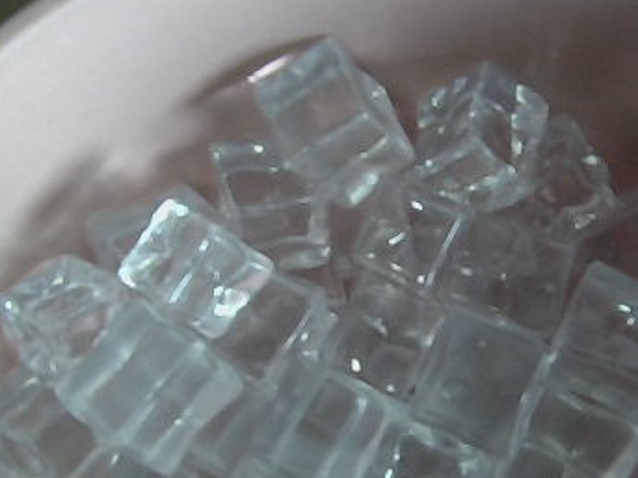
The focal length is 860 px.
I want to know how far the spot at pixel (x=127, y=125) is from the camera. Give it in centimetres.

17.2 cm

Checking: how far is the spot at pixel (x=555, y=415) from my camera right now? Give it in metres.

0.161 m

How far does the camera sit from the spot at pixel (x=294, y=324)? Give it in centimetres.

17.0 cm

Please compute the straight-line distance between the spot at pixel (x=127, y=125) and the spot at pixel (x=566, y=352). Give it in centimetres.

9.5 cm

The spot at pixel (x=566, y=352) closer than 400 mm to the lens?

yes

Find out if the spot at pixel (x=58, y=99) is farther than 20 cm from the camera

no

